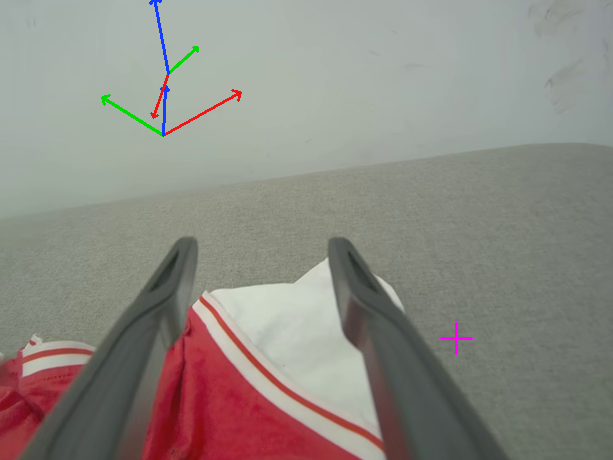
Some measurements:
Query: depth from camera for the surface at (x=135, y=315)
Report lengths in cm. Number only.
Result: 7.1
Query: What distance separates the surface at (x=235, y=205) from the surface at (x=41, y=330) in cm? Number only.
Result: 22.3
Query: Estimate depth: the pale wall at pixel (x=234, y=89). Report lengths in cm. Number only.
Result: 51.0
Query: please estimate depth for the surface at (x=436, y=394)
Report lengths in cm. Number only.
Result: 6.6
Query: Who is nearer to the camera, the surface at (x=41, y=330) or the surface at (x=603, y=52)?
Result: surface at (x=41, y=330)
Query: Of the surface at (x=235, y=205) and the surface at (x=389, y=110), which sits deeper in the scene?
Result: surface at (x=389, y=110)
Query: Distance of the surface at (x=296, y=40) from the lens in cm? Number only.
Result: 47.3
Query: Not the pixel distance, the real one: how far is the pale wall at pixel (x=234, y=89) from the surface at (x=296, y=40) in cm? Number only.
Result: 11.8
